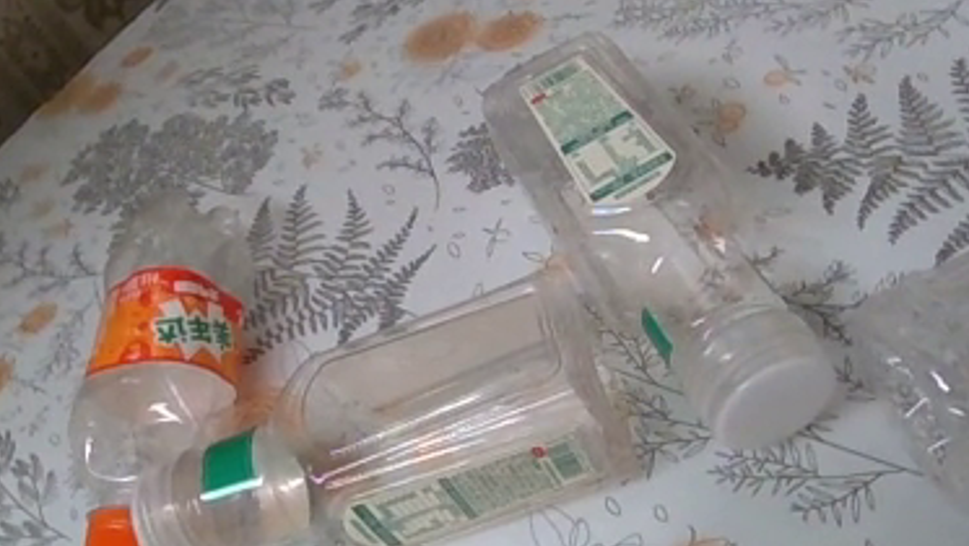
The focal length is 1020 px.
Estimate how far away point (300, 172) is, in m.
0.504
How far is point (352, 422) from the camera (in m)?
0.304
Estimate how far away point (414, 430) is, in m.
0.296
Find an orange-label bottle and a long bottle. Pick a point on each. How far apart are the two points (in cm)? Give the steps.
Orange-label bottle: pixel (164, 313), depth ≈ 38.7 cm
Long bottle: pixel (466, 417), depth ≈ 29.3 cm
Gap in the image plane ≈ 11.5 cm
Depth gap = 38.7 − 29.3 = 9.4 cm
Straight-line distance = √(gap in the image plane² + depth gap²) = √(11.5² + 9.4²) = 14.9 cm
